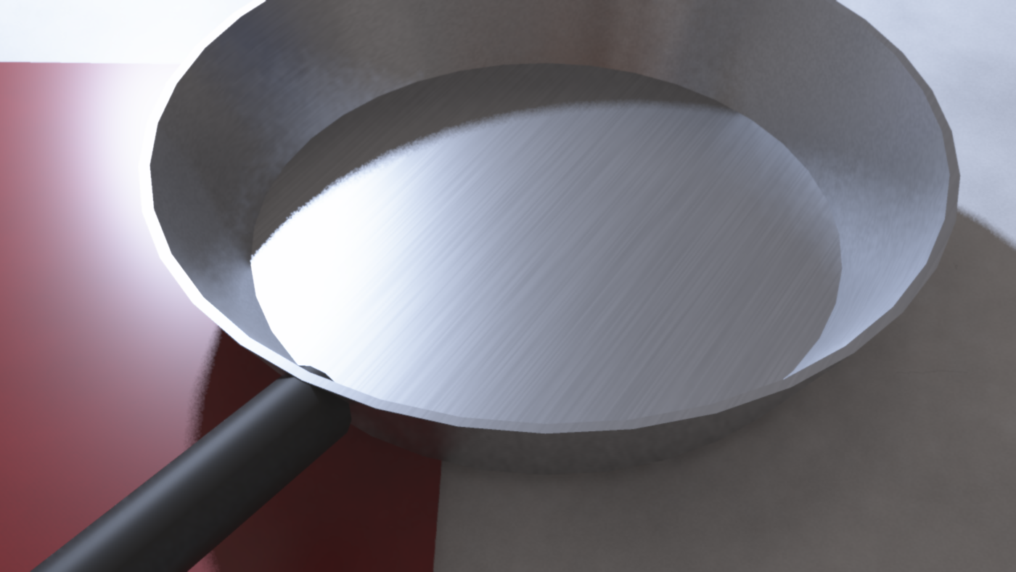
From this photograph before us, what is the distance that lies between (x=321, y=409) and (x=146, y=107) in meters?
0.204

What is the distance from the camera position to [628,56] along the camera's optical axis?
0.516 m

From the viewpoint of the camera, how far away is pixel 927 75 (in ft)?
1.724

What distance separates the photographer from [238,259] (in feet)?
1.428

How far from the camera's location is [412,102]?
19.83 inches

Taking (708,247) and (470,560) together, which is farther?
(708,247)

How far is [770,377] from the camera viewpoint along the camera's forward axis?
407mm

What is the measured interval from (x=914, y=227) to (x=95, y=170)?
0.878 ft

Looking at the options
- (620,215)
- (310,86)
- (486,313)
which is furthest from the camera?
(310,86)

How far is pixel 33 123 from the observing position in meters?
0.503

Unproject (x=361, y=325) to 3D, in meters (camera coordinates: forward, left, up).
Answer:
(0.423, 0.044, -0.012)

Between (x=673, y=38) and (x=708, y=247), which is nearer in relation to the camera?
(x=708, y=247)

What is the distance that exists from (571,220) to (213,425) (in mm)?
132

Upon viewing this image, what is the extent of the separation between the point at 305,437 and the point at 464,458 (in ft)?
0.171

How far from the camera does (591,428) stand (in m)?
0.339

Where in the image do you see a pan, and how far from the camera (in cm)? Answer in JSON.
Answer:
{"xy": [524, 232], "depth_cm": 45.3}

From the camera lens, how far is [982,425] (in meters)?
0.402

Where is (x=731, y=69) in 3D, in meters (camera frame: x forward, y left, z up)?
(0.499, -0.078, 0.076)
